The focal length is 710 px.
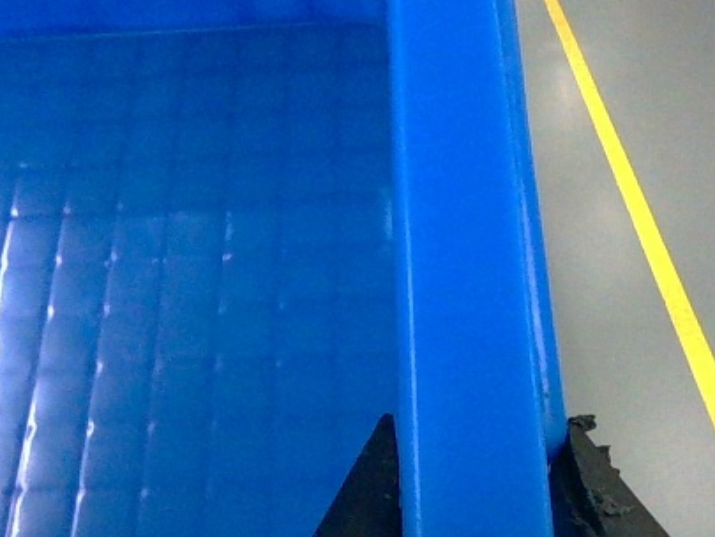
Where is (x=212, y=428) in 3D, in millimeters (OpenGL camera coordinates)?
(-48, -53, -239)

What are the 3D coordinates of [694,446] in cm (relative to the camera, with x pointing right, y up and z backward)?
(60.4, -31.8, -122.5)

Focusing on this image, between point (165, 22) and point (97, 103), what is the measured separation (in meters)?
0.04

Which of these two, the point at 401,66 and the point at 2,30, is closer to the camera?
the point at 401,66

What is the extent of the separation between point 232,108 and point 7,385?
0.13m

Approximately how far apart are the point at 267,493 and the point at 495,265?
0.17 metres

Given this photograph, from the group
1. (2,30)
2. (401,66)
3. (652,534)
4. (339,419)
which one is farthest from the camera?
(2,30)

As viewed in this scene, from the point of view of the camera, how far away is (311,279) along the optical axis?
0.845ft

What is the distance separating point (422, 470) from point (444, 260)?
2.4 cm

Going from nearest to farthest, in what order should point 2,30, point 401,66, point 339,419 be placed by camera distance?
point 401,66 → point 339,419 → point 2,30

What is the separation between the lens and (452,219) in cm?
8.4

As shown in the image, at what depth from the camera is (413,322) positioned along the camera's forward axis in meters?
0.08

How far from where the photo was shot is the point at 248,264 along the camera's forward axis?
10.34 inches

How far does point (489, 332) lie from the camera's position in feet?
0.26

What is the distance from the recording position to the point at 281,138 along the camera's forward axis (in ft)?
0.92

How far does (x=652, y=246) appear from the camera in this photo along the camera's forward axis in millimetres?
1587

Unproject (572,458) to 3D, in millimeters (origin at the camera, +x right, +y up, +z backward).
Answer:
(25, -22, -81)

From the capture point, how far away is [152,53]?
0.990 ft

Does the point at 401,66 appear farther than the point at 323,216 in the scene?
No

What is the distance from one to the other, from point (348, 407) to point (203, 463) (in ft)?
0.17

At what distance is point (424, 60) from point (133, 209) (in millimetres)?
207

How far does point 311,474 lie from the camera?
0.23 m

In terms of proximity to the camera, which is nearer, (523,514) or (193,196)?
(523,514)
